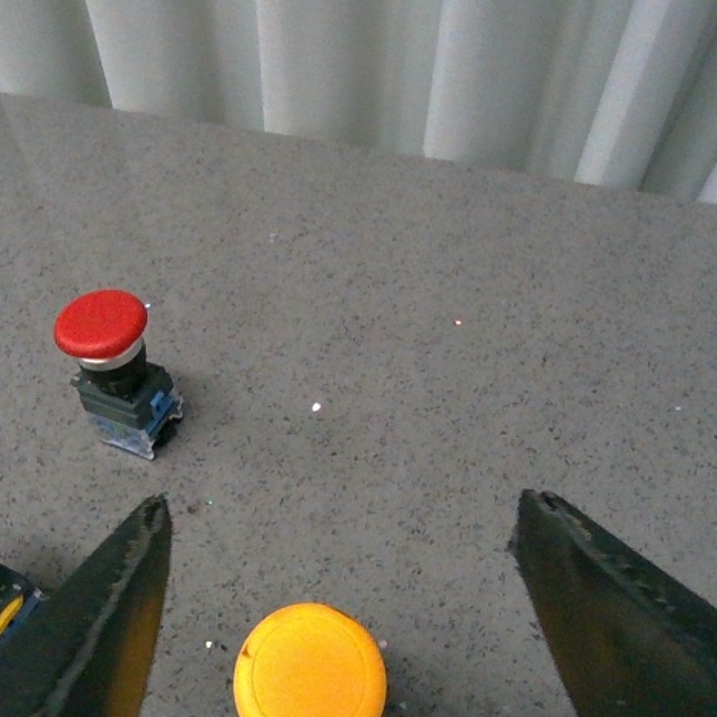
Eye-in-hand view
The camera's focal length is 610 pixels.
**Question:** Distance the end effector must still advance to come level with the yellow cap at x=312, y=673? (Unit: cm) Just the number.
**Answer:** 1.7

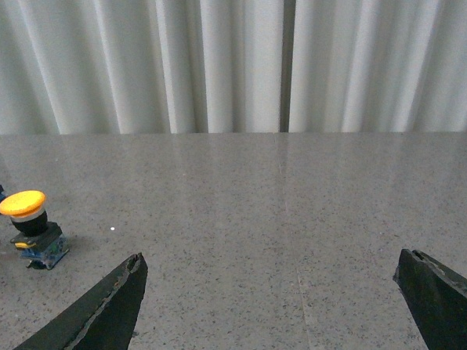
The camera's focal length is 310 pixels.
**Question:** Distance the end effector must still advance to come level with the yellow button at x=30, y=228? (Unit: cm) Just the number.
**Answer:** 16.0

